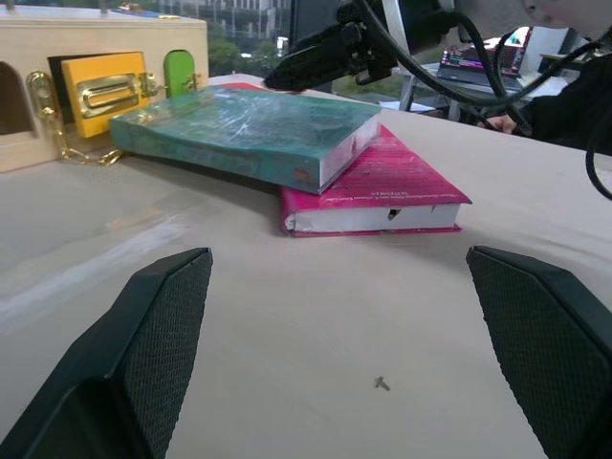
From where this photo was taken, how far away is the teal book at (248, 129)?
The depth is 363mm.
Tell me the distance from the viewpoint to the surface at (24, 98).
Looks like 325mm.
how far away is the surface at (258, 106) from the camera in this shot
Somewhere near 439mm.
what depth is the surface at (109, 215) at
It's 294mm away.
camera to the surface at (172, 365) distance pls
About 74mm.
Depth estimate for the surface at (17, 150), please.
Its depth is about 337mm.
